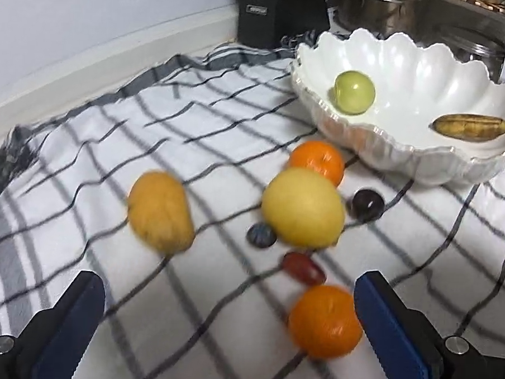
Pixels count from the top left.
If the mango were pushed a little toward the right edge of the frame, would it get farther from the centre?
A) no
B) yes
A
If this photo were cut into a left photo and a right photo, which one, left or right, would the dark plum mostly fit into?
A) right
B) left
A
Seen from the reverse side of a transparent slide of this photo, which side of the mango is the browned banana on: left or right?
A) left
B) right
A
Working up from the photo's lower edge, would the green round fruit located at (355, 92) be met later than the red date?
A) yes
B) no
A
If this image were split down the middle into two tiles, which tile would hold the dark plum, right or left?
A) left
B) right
B
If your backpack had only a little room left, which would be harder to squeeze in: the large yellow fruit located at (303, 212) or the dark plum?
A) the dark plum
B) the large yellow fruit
B
